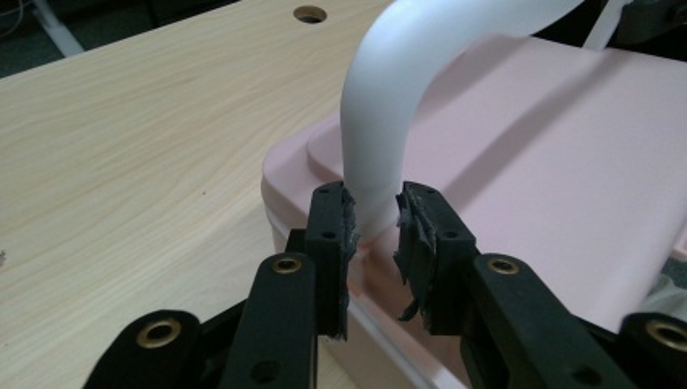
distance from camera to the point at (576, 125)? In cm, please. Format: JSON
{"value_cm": 17}
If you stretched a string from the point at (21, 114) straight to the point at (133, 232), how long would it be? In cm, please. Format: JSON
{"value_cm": 19}
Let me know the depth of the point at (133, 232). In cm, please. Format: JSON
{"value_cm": 30}
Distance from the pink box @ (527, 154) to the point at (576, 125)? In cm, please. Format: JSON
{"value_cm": 4}
